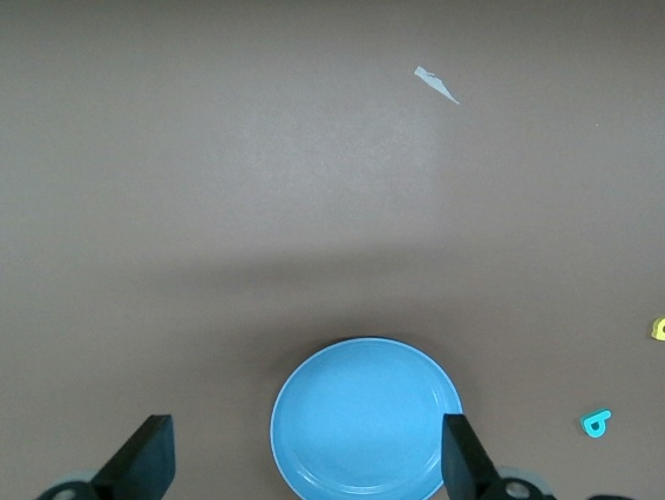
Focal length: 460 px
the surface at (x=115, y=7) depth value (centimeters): 43
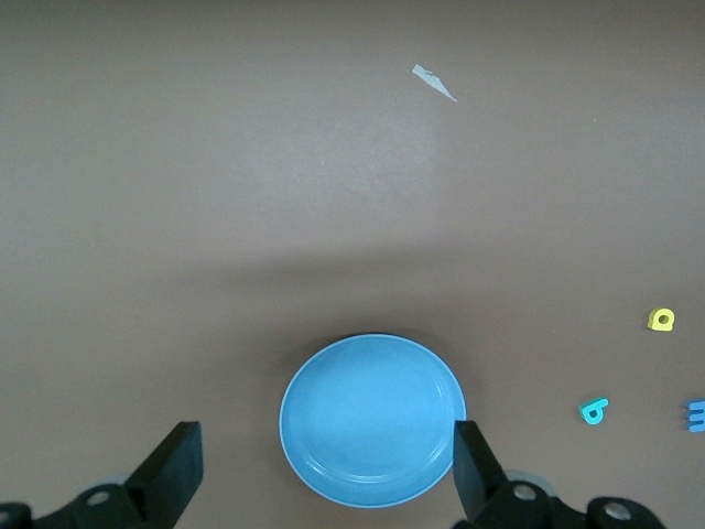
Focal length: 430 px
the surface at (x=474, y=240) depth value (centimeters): 45
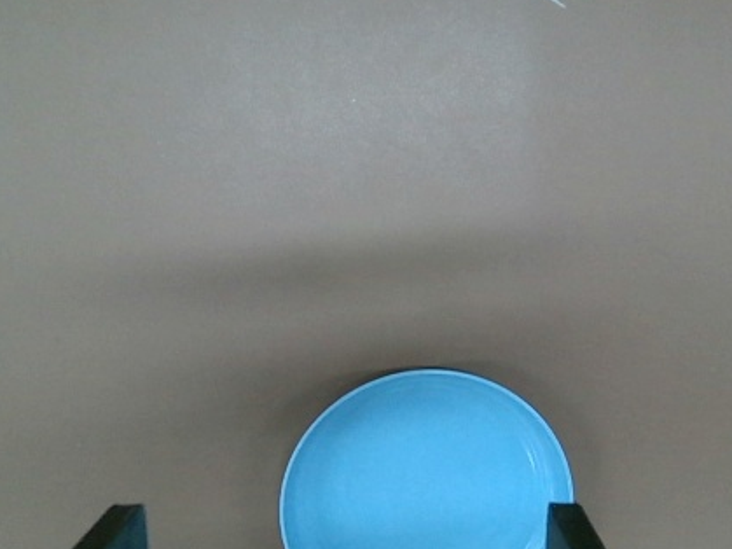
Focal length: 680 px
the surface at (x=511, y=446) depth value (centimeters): 47
